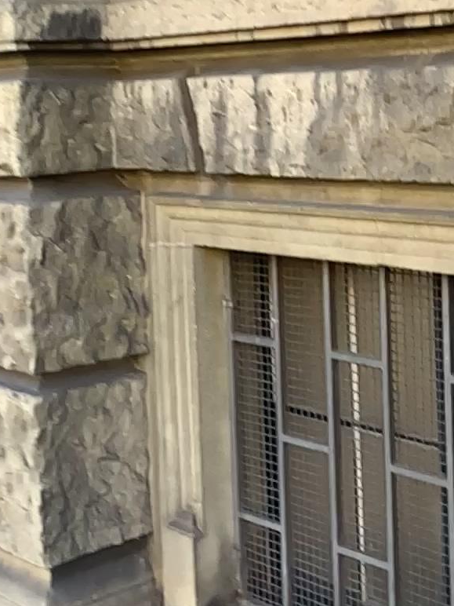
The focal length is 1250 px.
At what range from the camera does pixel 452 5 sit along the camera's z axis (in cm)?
231

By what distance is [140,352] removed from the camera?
340 cm

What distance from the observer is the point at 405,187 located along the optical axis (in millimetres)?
2655

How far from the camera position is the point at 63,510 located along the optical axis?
3.37 m

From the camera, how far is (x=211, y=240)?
10.2 feet

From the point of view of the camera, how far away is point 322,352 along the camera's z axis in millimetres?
3149

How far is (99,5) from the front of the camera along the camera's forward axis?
3.16 metres

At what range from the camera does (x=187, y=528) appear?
3.49m
